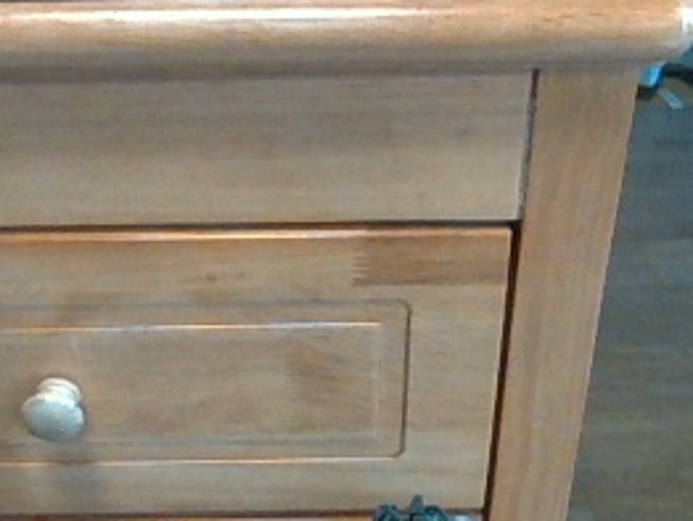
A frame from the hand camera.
Checking the surface at x=646, y=358 against the drawer at x=46, y=376, the farther from the camera turns out to be the surface at x=646, y=358.
Measured from the camera, the closer of the surface at x=585, y=104 and the surface at x=170, y=424 is the surface at x=585, y=104.
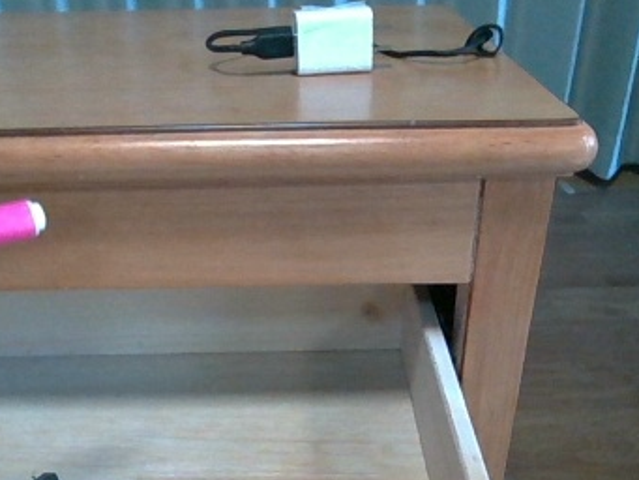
Checking the surface at x=611, y=302 against the surface at x=45, y=392, the farther from the camera turns out to be the surface at x=611, y=302.
Measured from the camera, the closer of the surface at x=536, y=92 and the surface at x=578, y=12 is the surface at x=536, y=92.
